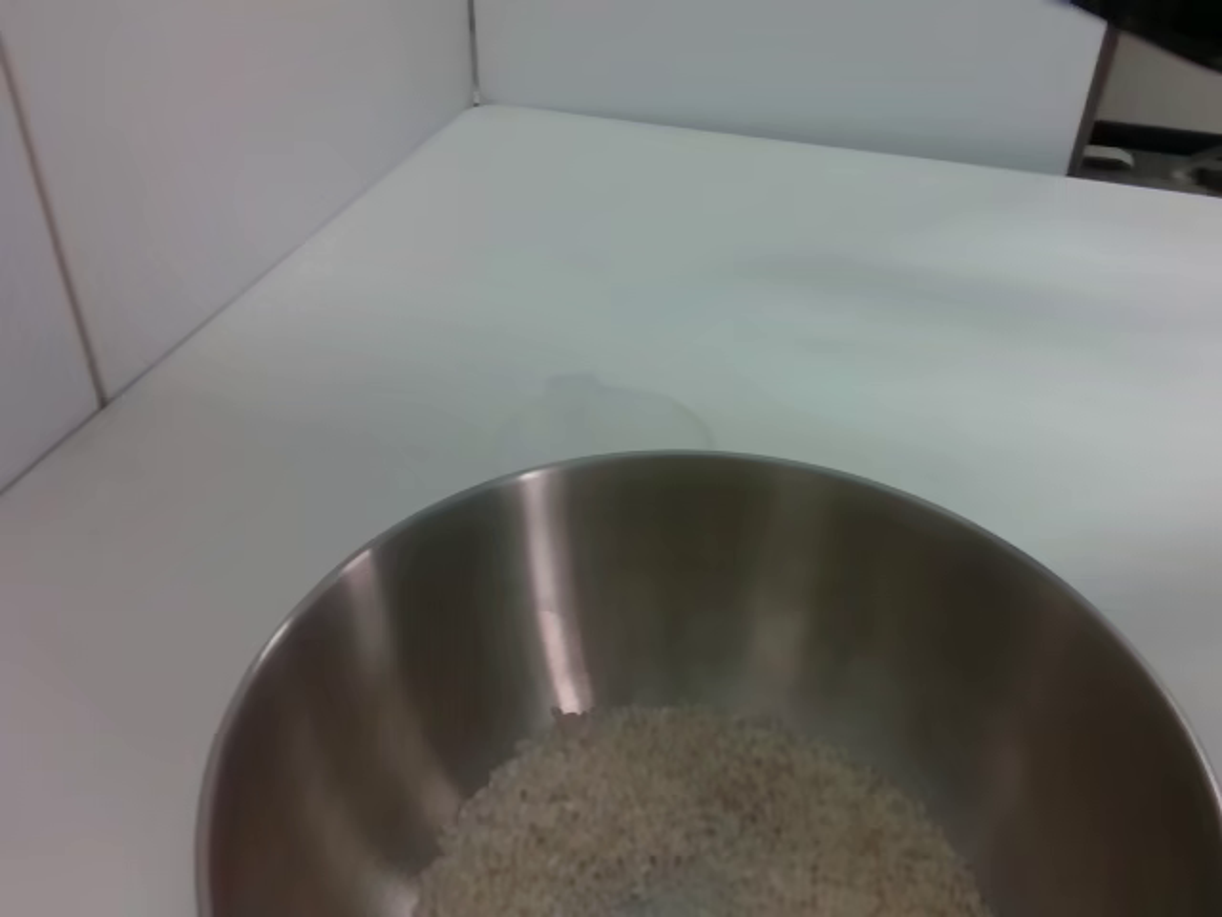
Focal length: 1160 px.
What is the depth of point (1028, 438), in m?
0.501
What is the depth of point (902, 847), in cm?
33.4
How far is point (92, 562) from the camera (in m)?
0.441
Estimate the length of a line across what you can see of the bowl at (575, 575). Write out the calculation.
True span ≈ 21.7 cm
Edges: (241, 684), (1156, 684)
Span in pixels = 1156 - 241 = 915 px
